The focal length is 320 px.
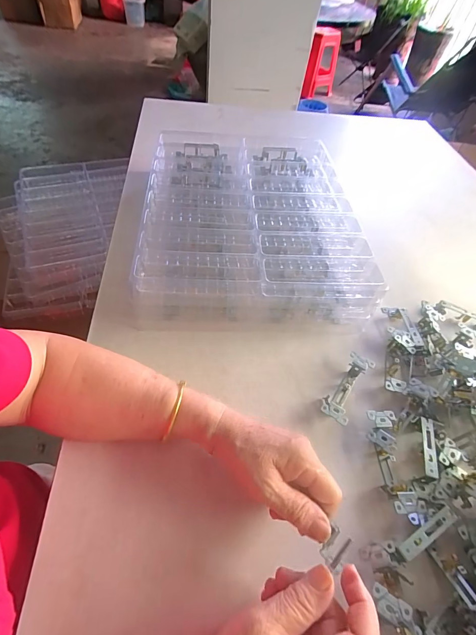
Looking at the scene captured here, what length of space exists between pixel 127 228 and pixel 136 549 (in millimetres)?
493

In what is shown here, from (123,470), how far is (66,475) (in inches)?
2.16

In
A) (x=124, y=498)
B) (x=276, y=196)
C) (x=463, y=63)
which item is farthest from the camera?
(x=463, y=63)

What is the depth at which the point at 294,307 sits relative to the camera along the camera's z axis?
47.0cm

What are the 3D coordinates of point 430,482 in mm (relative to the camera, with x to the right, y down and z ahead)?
(216, 185, 369)

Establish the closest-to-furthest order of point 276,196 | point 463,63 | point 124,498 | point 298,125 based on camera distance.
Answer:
point 124,498, point 276,196, point 298,125, point 463,63

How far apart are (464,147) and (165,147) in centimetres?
222.6

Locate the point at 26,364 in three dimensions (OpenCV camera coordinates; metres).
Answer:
(-0.206, 0.045, 0.311)

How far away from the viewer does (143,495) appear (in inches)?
13.14

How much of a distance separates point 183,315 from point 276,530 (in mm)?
287

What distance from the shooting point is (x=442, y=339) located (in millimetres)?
484

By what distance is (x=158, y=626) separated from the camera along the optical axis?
0.905 feet

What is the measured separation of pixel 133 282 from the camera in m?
0.392

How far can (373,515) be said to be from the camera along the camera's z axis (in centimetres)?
34.6

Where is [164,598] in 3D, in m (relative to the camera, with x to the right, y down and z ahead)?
(-0.065, 0.248, 0.288)

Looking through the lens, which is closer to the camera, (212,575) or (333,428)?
(212,575)

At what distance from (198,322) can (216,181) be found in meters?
0.288

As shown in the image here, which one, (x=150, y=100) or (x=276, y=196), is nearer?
(x=276, y=196)

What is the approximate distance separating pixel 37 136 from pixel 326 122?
203.6cm

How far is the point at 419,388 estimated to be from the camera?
1.341ft

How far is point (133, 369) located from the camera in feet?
1.135

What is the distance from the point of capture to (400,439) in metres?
0.400
